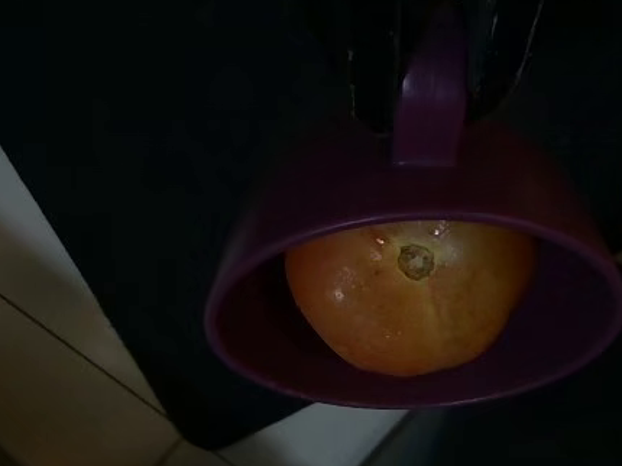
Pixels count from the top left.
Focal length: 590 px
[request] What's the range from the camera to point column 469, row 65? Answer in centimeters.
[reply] 7.6
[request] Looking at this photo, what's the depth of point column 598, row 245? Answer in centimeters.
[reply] 10.3
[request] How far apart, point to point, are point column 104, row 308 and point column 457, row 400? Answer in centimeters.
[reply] 57.6
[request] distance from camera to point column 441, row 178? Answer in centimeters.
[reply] 9.0
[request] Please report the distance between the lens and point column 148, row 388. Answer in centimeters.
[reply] 68.9
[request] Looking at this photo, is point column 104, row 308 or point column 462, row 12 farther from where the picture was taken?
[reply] point column 104, row 308
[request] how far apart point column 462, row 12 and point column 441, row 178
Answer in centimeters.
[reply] 2.6
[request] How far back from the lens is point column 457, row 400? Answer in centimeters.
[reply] 15.0
